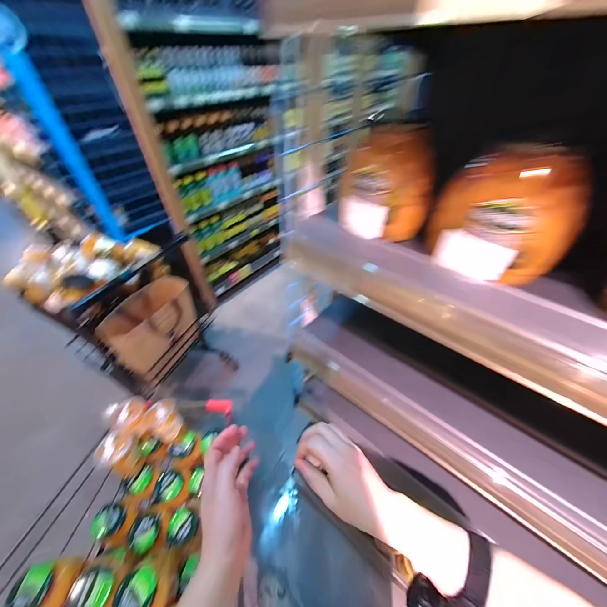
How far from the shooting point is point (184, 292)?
1061 mm

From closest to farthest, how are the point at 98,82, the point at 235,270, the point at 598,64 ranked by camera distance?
the point at 598,64
the point at 98,82
the point at 235,270

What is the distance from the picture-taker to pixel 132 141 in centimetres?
136.6

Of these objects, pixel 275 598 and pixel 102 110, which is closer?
pixel 275 598

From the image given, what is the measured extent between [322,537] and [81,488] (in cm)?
109.3

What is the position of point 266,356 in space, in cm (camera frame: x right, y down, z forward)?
(-32.4, 46.2, 222.7)

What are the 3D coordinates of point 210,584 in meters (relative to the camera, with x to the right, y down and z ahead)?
(-0.096, 0.290, 0.265)

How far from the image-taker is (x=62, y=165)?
1.193 metres

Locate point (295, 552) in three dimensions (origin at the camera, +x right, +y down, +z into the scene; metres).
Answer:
(-0.038, 1.191, 1.232)

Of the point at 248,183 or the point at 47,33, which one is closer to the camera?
the point at 47,33

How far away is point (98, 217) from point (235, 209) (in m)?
0.972

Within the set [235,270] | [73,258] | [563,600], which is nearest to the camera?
[563,600]

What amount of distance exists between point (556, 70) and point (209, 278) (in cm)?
223.2

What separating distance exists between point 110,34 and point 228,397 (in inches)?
72.66

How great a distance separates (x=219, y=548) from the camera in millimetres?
274

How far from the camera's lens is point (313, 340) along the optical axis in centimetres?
55.7

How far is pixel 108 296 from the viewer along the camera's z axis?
37.14 inches

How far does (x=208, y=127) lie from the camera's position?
1721mm

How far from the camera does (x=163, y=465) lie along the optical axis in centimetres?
85.7

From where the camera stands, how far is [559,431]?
41.6 cm

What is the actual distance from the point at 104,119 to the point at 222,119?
761 millimetres

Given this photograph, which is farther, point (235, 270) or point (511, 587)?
point (235, 270)

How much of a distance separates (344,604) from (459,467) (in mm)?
1208
